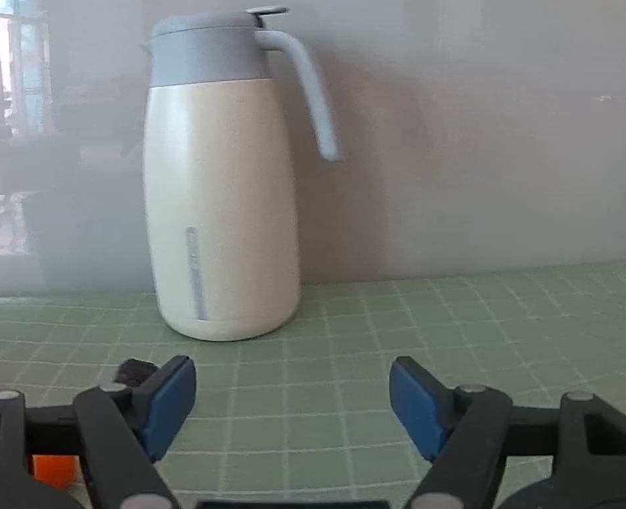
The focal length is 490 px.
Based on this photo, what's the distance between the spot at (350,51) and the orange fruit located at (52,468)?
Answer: ~0.433 meters
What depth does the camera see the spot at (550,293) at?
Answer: ~0.466 meters
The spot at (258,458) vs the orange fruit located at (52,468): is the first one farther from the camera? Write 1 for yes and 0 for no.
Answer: 1
